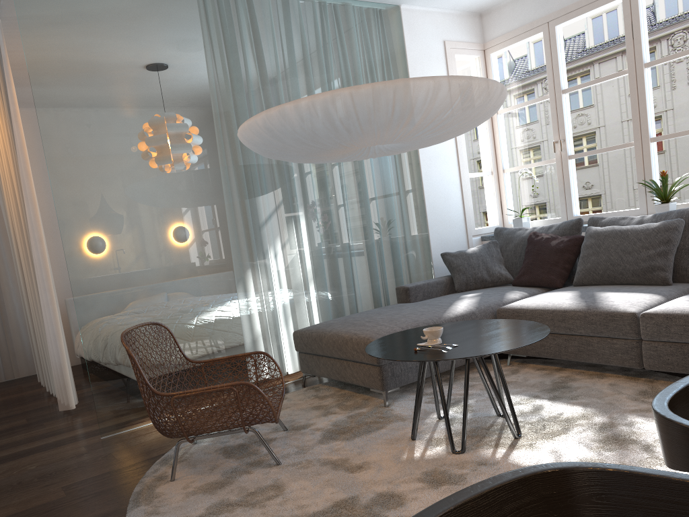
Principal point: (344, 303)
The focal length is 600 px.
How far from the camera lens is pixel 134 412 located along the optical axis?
12.3ft

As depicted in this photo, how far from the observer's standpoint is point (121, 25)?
12.0 feet

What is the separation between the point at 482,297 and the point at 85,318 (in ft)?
8.52

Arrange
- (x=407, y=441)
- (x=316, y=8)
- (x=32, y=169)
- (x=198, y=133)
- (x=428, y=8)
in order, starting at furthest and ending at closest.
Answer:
(x=32, y=169) → (x=428, y=8) → (x=316, y=8) → (x=198, y=133) → (x=407, y=441)

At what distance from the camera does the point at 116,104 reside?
365 cm

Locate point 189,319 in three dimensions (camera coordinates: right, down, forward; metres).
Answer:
(-1.02, 0.11, 3.93)

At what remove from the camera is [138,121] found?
3.72 m

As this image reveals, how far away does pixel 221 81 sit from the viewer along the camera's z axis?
4024mm

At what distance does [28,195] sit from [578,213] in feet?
126

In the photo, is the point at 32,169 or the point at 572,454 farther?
the point at 32,169

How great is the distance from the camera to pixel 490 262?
469 cm

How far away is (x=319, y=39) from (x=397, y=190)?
1298mm

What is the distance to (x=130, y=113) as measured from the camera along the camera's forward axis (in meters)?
3.69

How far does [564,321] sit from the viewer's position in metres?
3.45

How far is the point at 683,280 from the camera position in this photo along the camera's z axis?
3.63m

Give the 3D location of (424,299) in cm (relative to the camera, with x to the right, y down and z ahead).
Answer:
(62, -3, 460)

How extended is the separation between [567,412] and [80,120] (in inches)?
125

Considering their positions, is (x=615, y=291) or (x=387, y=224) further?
(x=387, y=224)

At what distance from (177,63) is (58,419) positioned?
8.54 feet

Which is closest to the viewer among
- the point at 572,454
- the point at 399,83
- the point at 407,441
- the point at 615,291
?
the point at 572,454

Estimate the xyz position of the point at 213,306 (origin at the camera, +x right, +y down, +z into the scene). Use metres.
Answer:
(-0.88, 0.02, 4.02)

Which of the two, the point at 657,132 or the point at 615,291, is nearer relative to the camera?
the point at 615,291

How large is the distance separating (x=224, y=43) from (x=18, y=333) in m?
3.73
